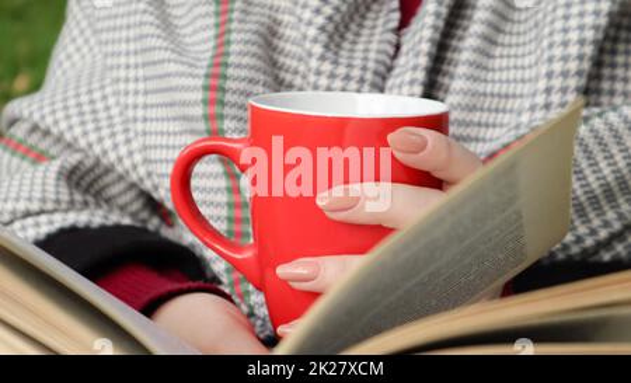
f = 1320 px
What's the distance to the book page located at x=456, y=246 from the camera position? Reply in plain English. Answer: The distance between the camera and the book page located at x=456, y=246 comes out to 49.8 cm.
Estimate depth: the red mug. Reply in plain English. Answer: The red mug appears at a camera distance of 56.6 cm.
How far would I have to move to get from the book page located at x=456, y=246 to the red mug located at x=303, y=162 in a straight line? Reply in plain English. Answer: From the book page located at x=456, y=246 to the red mug located at x=303, y=162 it is 9.5 cm.
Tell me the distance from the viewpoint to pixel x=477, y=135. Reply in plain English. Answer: The estimated depth of pixel x=477, y=135 from the camera is 76.4 cm.
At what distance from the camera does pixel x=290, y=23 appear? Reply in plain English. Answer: Pixel x=290, y=23 sits 77.6 cm from the camera.
